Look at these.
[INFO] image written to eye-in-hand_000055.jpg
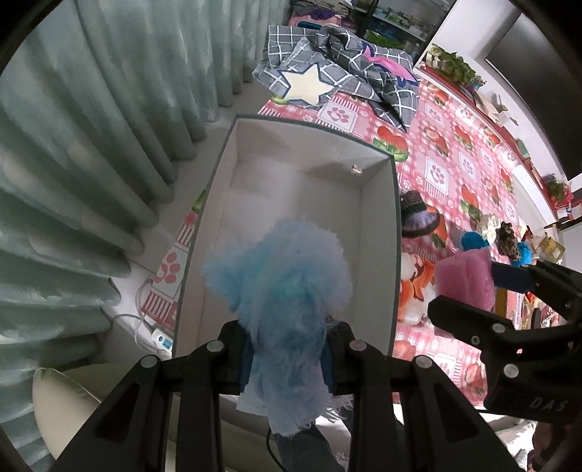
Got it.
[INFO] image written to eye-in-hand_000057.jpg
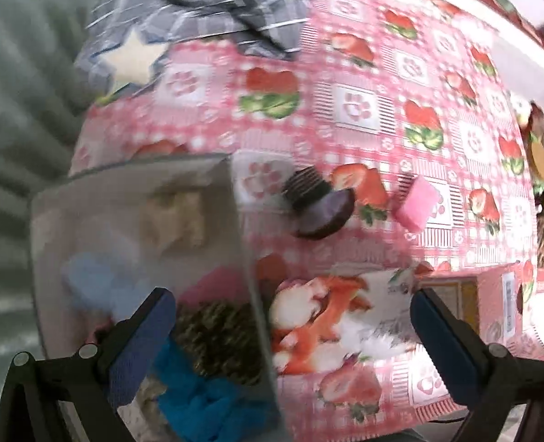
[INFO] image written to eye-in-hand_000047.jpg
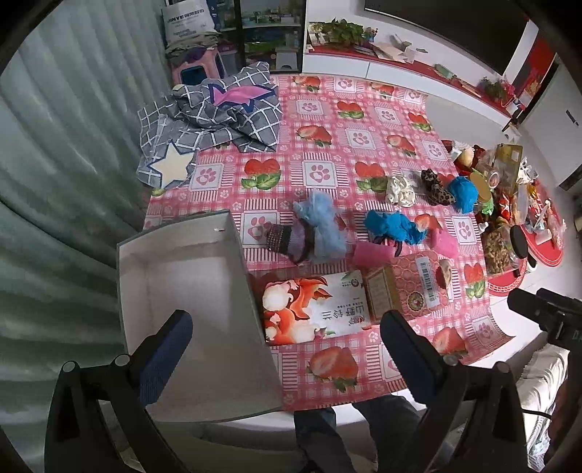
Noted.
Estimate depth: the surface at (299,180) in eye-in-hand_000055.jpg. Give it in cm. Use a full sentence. In camera coordinates, the surface at (299,180) in eye-in-hand_000055.jpg has a depth of 32 centimetres.
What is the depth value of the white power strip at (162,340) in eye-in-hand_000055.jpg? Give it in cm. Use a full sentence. The depth of the white power strip at (162,340) in eye-in-hand_000055.jpg is 68 centimetres.
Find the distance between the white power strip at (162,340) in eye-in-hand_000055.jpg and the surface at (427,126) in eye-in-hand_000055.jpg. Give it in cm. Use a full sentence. Taking depth into account, the white power strip at (162,340) in eye-in-hand_000055.jpg and the surface at (427,126) in eye-in-hand_000055.jpg are 107 centimetres apart.
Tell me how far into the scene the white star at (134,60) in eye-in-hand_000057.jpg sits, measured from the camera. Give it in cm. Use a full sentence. The camera sees the white star at (134,60) in eye-in-hand_000057.jpg at a depth of 31 centimetres.
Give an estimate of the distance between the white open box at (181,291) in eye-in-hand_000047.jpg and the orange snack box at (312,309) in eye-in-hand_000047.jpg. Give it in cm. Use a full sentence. Going straight from the white open box at (181,291) in eye-in-hand_000047.jpg to the orange snack box at (312,309) in eye-in-hand_000047.jpg covers 23 centimetres.
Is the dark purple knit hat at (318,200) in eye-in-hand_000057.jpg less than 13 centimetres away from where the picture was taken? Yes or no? No
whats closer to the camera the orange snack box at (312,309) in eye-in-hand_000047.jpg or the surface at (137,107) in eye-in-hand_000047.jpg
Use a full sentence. Between the orange snack box at (312,309) in eye-in-hand_000047.jpg and the surface at (137,107) in eye-in-hand_000047.jpg, the one more in the foreground is the orange snack box at (312,309) in eye-in-hand_000047.jpg.
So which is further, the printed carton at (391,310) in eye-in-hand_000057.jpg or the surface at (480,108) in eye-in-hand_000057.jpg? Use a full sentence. Of the printed carton at (391,310) in eye-in-hand_000057.jpg and the surface at (480,108) in eye-in-hand_000057.jpg, the more remote from the camera is the surface at (480,108) in eye-in-hand_000057.jpg.
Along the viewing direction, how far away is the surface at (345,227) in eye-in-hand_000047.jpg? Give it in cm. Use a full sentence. The surface at (345,227) in eye-in-hand_000047.jpg appears at a camera distance of 42 centimetres.
